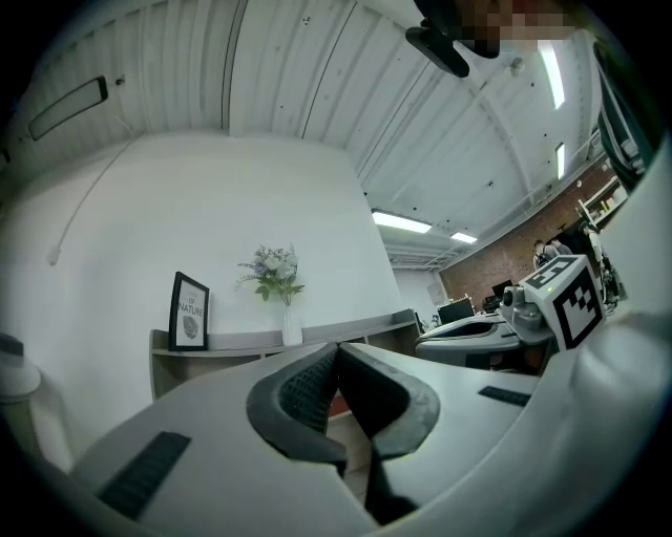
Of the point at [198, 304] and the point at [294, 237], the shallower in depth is the point at [198, 304].
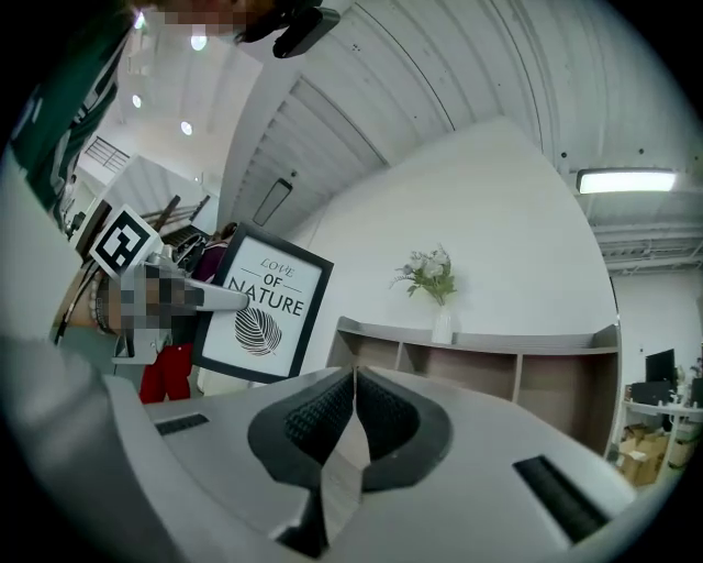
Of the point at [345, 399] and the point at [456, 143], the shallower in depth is the point at [345, 399].
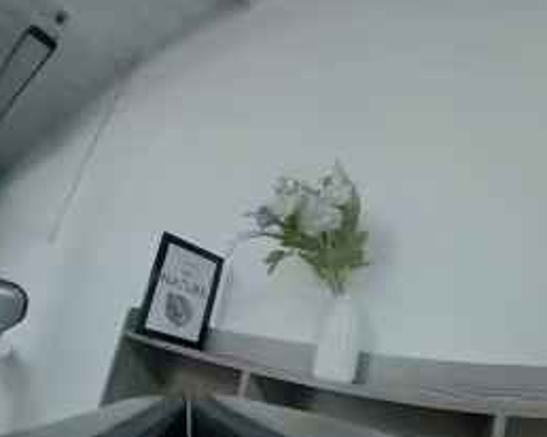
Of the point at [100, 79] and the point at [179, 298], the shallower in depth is the point at [179, 298].
